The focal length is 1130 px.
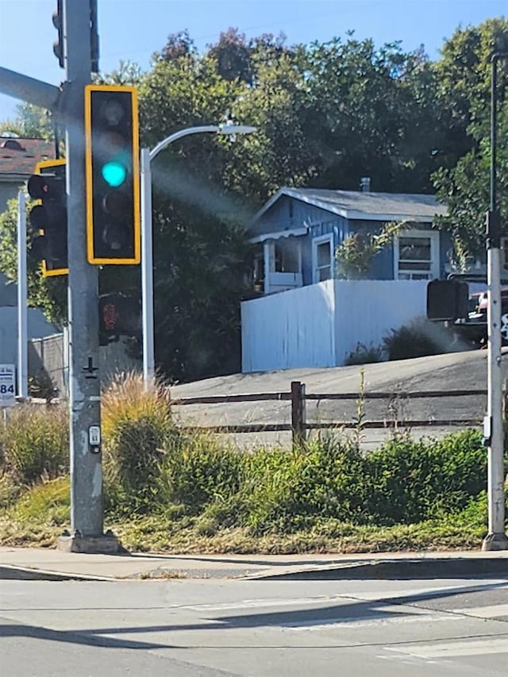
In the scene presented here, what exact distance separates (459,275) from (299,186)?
19316 mm

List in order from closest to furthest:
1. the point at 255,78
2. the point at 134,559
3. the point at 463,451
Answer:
the point at 134,559, the point at 463,451, the point at 255,78

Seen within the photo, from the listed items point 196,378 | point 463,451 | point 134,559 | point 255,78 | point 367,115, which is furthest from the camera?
point 255,78

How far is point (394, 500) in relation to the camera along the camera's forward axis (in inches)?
625

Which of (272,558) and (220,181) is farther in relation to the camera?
(220,181)

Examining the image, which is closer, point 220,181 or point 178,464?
point 178,464

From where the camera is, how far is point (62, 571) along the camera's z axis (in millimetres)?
13188

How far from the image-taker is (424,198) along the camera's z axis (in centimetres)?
4234

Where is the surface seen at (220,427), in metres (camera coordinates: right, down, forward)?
(-0.52, 1.37, 17.41)

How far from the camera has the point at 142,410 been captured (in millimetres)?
17500

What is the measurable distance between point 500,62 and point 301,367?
1873 centimetres

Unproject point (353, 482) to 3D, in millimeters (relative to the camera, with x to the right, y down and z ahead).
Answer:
(1413, 2050, 16000)

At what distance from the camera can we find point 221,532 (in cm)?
1542

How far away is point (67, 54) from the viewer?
46.9 ft

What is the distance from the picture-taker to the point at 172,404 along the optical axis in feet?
59.6

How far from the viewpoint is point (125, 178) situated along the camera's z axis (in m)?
13.8

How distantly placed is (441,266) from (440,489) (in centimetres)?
2292

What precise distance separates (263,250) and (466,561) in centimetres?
2860

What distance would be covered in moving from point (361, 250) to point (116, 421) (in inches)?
756

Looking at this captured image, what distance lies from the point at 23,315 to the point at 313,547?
1657 cm

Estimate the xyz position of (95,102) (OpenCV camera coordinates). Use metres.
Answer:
(-1.94, -2.89, 13.81)

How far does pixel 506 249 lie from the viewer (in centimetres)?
1464

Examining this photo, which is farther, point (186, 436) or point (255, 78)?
point (255, 78)
